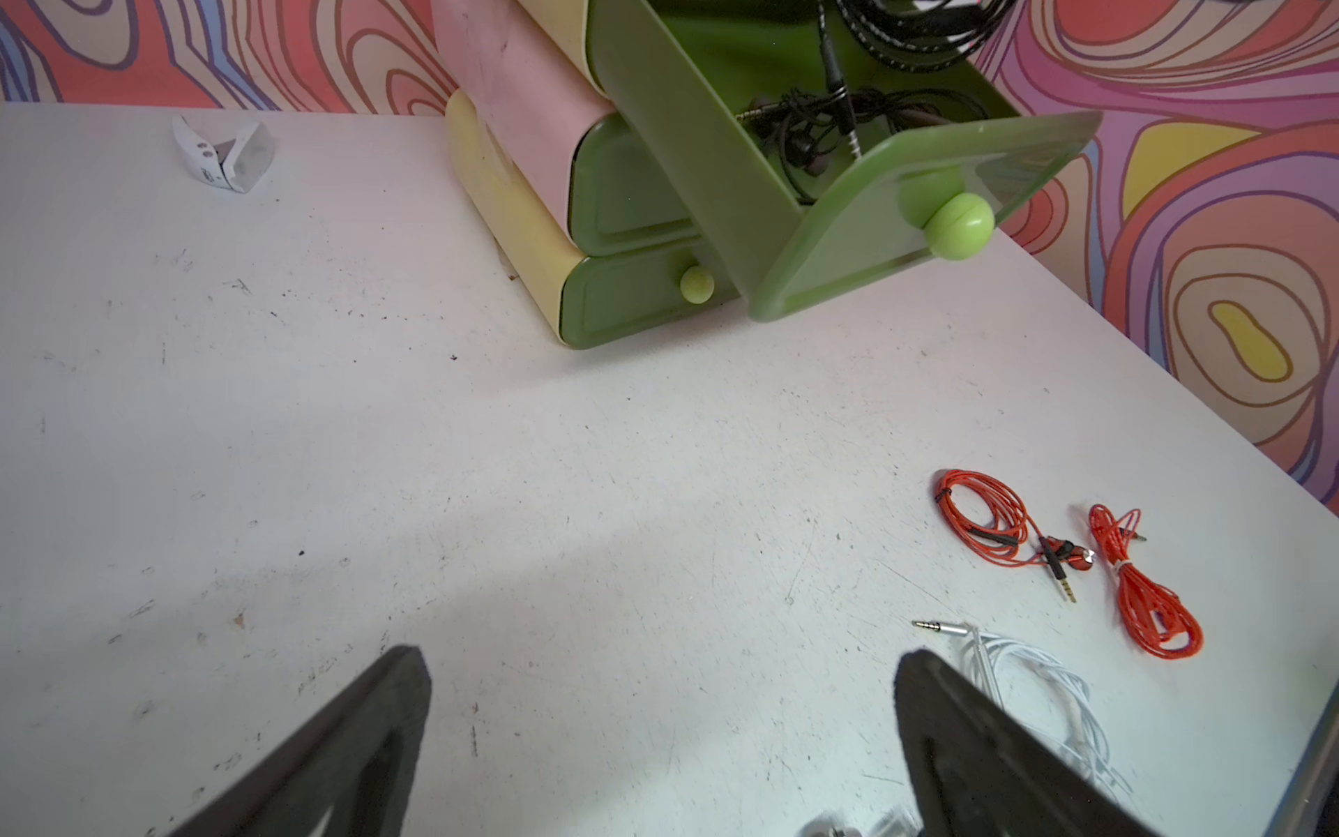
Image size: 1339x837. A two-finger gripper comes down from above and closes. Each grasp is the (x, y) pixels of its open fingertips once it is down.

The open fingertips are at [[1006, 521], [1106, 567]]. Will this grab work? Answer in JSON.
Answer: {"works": false, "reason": "blocked"}

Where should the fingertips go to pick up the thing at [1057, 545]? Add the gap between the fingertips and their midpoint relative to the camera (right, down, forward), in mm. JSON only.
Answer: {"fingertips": [[1049, 527], [1085, 604]], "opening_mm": 51, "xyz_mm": [268, 98, 318]}

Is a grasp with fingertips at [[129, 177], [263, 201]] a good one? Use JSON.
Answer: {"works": false, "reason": "slips"}

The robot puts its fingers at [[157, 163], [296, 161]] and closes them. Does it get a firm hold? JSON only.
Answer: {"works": true}

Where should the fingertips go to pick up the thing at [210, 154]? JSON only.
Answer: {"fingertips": [[171, 173], [291, 160]]}

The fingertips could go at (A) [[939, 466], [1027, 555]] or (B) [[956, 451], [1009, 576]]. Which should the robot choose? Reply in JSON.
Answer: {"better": "B", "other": "slips"}

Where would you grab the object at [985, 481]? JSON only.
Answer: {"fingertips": [[962, 460], [1002, 564]]}

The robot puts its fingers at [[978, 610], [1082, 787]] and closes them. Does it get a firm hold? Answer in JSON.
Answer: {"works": false, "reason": "slips"}

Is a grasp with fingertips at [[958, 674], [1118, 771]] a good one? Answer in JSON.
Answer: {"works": true}

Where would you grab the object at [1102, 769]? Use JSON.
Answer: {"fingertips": [[1024, 686], [1029, 633]]}

